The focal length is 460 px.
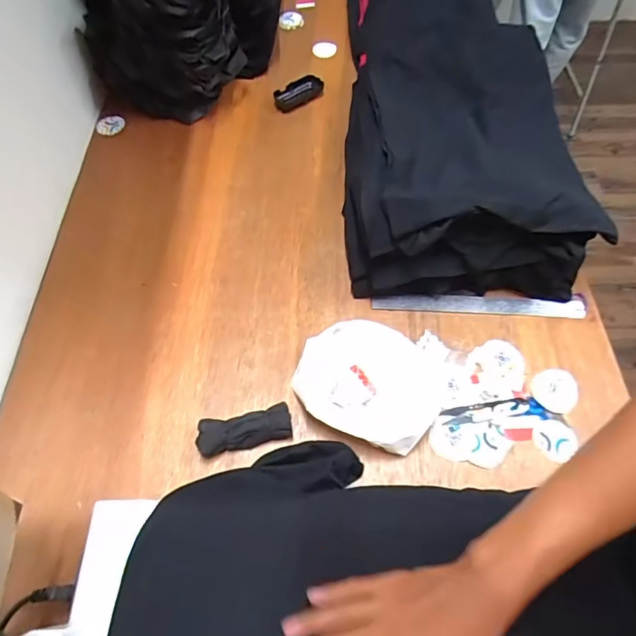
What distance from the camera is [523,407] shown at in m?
0.642

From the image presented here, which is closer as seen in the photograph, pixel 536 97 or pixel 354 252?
pixel 354 252

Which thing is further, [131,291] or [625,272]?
[625,272]

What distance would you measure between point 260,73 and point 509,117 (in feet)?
1.817

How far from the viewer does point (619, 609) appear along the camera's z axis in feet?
1.903

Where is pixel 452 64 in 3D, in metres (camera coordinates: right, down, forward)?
(0.252, -0.473, 0.860)

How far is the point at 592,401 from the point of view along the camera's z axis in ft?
2.154

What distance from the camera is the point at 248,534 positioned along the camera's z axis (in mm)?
500

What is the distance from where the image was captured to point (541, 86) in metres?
1.006

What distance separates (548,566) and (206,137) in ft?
2.891

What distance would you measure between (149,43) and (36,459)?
0.714 m

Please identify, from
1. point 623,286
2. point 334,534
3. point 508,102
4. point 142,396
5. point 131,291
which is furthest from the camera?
point 623,286

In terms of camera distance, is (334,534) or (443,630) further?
(334,534)

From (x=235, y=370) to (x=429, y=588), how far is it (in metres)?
0.392

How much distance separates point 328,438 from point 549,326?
0.384 meters

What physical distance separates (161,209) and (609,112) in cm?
228.4

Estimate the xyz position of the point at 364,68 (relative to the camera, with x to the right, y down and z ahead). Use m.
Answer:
(0.094, -0.502, 0.924)

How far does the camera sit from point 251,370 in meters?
0.681

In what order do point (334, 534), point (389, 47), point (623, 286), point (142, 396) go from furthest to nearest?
1. point (623, 286)
2. point (389, 47)
3. point (142, 396)
4. point (334, 534)

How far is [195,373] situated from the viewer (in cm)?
67.7

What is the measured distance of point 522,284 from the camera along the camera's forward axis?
709 millimetres

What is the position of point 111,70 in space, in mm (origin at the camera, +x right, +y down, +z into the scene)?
(-407, -489, 908)

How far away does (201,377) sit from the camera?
0.675 metres
